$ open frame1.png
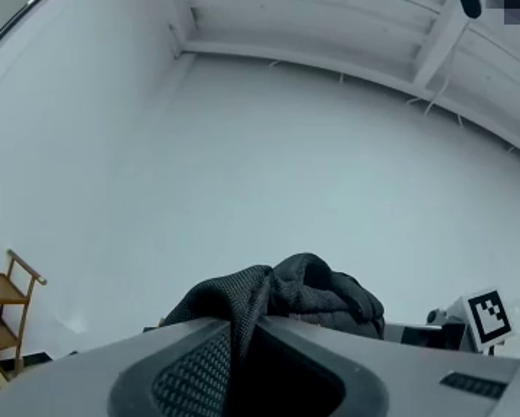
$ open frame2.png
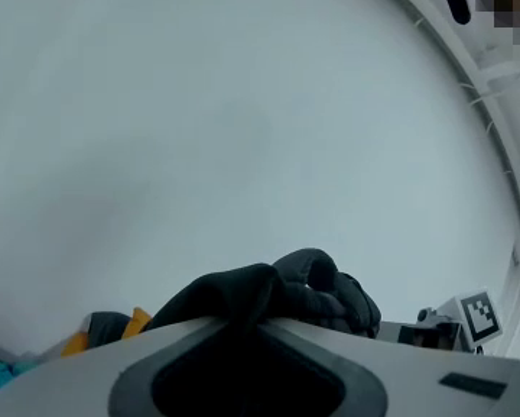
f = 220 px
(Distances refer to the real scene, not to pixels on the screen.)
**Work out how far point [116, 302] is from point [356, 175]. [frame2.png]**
94.6 cm

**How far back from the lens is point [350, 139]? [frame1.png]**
135.7 cm

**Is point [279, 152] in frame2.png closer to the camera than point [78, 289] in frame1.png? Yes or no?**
yes

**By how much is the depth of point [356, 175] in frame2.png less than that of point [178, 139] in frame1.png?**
55.9 cm

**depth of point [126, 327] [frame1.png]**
104.8 cm

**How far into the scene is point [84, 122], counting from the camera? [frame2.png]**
49.2 cm

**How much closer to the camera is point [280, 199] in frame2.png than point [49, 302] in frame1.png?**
20.5 cm

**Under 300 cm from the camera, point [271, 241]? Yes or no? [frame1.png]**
yes

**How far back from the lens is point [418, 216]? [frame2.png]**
97.2 cm

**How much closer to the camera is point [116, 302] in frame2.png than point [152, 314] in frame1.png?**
52.0 cm

